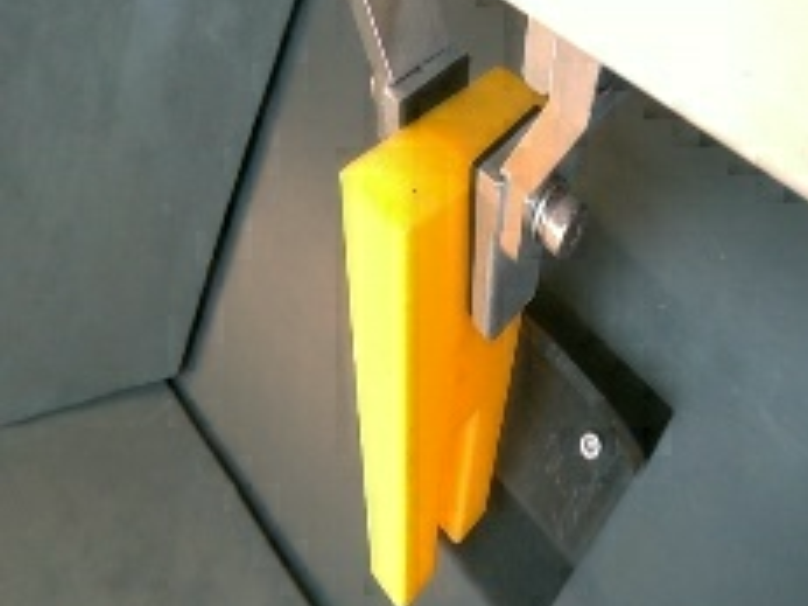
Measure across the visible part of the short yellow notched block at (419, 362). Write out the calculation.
Actual size ~ 15.9 cm
Endpoints: (398, 604), (442, 105)
Size in pixels = sqrt((442 - 398)**2 + (604 - 105)**2) = 501 px
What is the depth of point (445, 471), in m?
0.20
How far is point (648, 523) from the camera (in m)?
0.27
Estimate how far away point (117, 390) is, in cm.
42.3
